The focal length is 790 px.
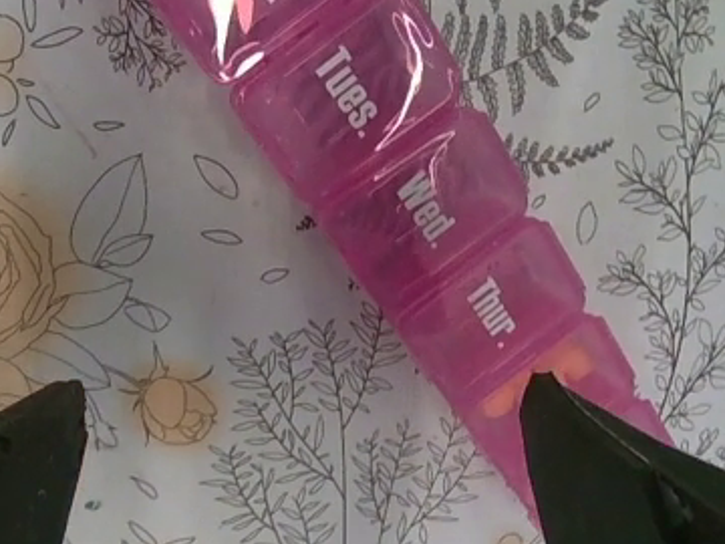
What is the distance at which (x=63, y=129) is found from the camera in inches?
6.12

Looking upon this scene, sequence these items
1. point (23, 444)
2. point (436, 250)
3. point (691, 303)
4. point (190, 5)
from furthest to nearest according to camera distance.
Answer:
point (691, 303) > point (436, 250) > point (190, 5) > point (23, 444)

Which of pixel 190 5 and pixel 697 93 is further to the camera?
pixel 697 93

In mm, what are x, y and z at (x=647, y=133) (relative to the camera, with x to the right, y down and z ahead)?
(68, -33, 196)

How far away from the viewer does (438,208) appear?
0.526 feet

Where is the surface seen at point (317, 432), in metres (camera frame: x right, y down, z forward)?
(-0.011, 0.040, 0.195)

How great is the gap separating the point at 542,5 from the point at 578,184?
0.141 feet

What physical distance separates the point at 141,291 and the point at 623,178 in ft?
0.387

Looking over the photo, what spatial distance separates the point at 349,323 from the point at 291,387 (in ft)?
0.069

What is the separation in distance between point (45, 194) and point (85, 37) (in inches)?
1.27

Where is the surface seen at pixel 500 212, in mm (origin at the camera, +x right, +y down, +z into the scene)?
(28, -12, 166)

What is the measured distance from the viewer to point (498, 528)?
0.222 metres

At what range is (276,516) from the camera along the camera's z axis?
199 mm

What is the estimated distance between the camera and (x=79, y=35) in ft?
0.496

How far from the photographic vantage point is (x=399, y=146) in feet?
0.503

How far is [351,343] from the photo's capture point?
0.623ft

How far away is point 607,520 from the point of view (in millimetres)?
108

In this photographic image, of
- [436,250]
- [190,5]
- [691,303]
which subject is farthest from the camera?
[691,303]

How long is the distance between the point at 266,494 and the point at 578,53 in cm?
12.9

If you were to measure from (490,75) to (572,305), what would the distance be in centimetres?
5.4

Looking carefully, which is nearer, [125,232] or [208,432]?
[125,232]

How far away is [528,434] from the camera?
0.147 m

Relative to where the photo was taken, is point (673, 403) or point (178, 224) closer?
point (178, 224)
